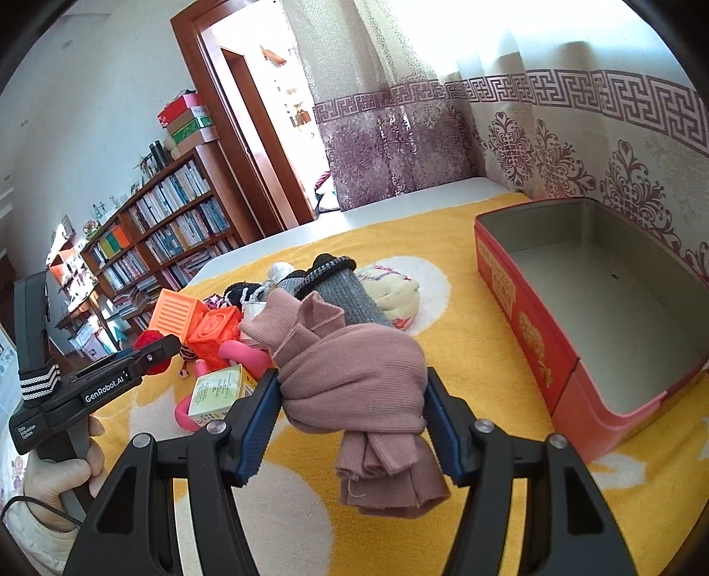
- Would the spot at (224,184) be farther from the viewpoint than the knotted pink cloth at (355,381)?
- Yep.
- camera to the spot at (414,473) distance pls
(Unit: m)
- Close to 0.08 metres.
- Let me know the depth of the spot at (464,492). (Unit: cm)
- It's roughly 12 centimetres from the lens.
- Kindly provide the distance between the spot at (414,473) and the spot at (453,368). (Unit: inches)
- About 5 inches apart.
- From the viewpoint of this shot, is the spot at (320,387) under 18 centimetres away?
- Yep.
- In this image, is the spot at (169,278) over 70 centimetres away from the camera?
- Yep.
